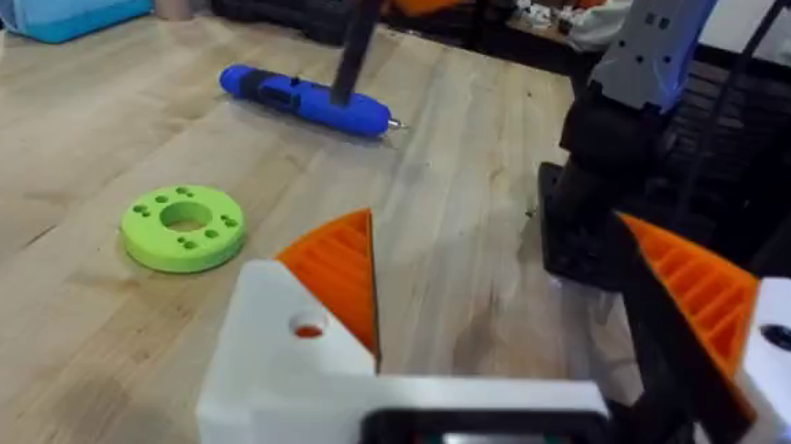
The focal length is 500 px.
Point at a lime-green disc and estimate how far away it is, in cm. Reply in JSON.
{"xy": [183, 225], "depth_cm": 39.8}
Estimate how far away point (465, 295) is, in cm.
39.7
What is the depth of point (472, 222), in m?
0.481
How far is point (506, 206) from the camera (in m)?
0.515
